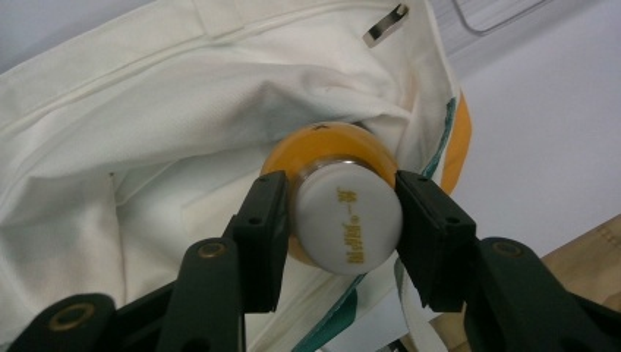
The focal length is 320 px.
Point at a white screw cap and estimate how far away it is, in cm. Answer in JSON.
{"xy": [347, 216], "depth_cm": 8.9}
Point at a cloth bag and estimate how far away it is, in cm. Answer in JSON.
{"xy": [150, 112], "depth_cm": 15.1}
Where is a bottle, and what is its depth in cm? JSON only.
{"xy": [359, 238], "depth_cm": 8.9}
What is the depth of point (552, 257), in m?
0.330
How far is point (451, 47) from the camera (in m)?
0.247
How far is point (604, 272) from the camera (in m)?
0.328
